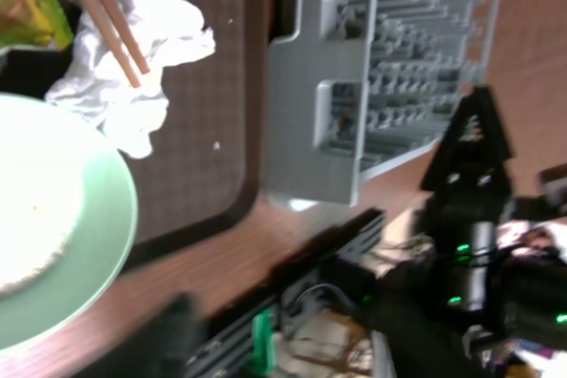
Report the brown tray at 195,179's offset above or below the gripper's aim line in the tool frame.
down: 4.4cm

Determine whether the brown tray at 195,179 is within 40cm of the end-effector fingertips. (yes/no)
yes

